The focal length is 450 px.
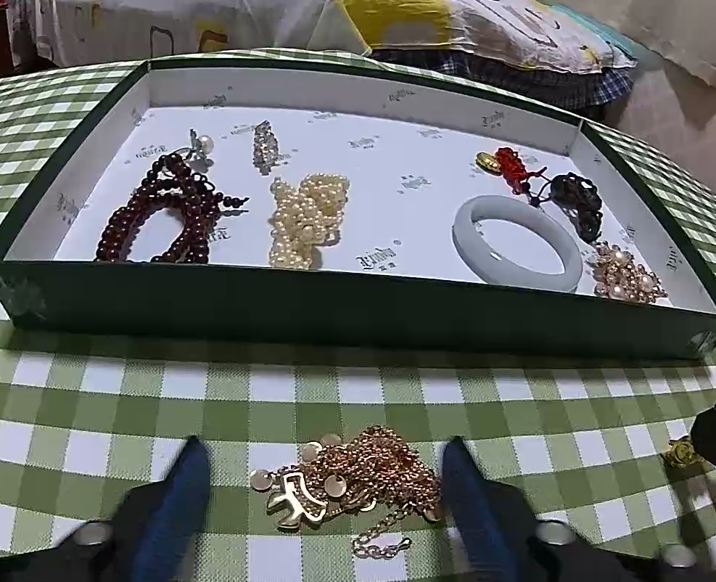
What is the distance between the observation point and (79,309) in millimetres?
129

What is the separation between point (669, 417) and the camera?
0.526 ft

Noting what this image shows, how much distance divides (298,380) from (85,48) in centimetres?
128.7

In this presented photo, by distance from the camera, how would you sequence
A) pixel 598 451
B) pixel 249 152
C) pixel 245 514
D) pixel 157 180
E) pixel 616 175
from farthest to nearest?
pixel 616 175
pixel 249 152
pixel 157 180
pixel 598 451
pixel 245 514

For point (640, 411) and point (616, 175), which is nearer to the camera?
point (640, 411)

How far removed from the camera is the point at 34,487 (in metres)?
0.10

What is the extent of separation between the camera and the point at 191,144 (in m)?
0.22

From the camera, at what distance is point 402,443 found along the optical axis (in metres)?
0.13

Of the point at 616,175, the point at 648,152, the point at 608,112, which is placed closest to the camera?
the point at 616,175

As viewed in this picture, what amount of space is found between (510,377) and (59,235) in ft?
0.65

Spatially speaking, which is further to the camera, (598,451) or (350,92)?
(350,92)

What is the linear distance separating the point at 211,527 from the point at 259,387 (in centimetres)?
4.8

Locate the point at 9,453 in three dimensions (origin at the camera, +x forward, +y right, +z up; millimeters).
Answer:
(101, -109, -48)

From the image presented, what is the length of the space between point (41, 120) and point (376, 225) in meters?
0.26

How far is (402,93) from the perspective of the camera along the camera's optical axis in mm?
293

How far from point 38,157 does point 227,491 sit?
24.0 cm

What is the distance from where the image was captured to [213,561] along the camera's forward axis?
0.10m

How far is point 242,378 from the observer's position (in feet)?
0.46

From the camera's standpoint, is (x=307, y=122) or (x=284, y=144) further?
(x=307, y=122)

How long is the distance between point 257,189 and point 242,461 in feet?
0.45

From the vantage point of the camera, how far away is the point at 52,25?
3.530ft

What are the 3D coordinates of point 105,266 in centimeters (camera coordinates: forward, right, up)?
(11.6, -7.3, 0.9)

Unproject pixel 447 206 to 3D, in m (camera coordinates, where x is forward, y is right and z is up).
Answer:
(0.232, 0.047, 0.045)
